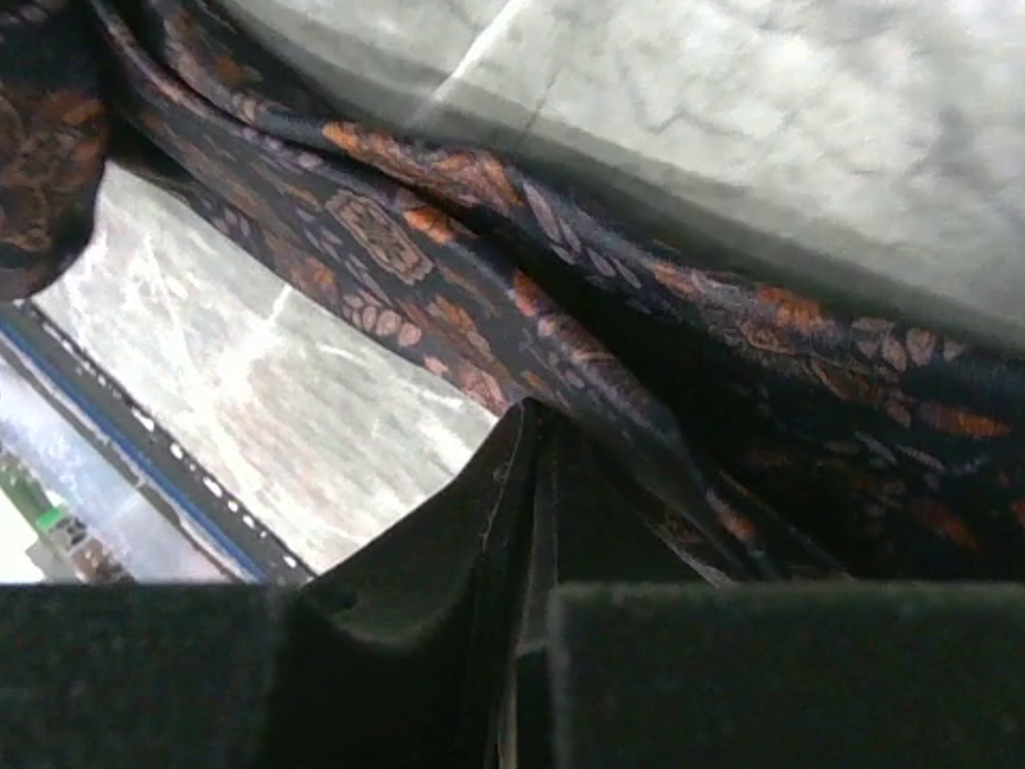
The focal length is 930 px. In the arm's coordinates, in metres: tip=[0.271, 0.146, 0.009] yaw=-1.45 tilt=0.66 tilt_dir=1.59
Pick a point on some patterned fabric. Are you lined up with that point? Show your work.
Patterned fabric: pixel (846, 445)
Spot straight below the gripper: (556, 414)
Error right in the image ≈ 0.046 m
Error up in the image ≈ 0.035 m (measured parallel to the ground, though from here the point appears below the landing spot)
Image right, in the arm's axes = (cos(yaw), sin(yaw)) = (cos(-1.45), sin(-1.45)) = (0.121, -0.993)
Image up, in the arm's axes = (-sin(yaw), cos(yaw)) = (0.993, 0.121)
Move = error right * image right + error up * image up = 0.046 * (0.121, -0.993) + 0.035 * (0.993, 0.121) = (0.040, -0.041) m
Goal = tip + move = (0.271, 0.146) + (0.040, -0.041) = (0.311, 0.105) m
Distance to move = sqrt(0.040^2 + (-0.041)^2) = 0.057 m
Lined up (within 0.02 m)? 0.057 >= 0.02, so no
